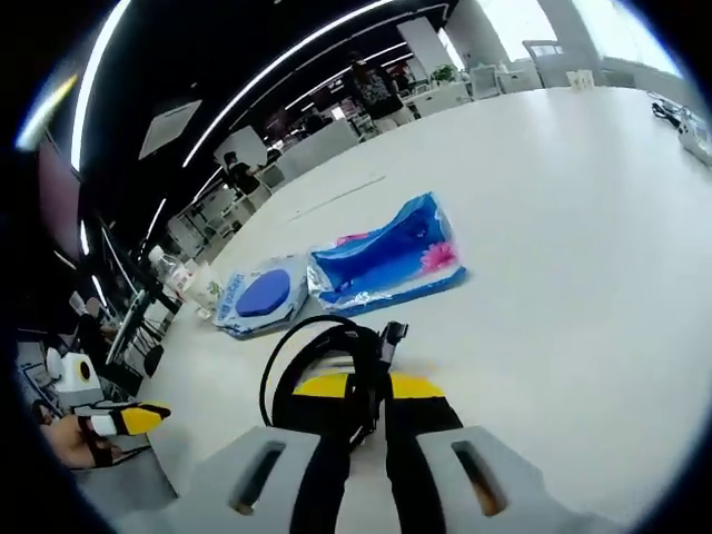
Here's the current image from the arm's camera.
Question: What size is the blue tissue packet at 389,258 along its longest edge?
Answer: 0.133 meters

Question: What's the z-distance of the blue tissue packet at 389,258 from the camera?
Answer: 0.208 meters

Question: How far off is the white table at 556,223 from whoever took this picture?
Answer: 0.146 meters

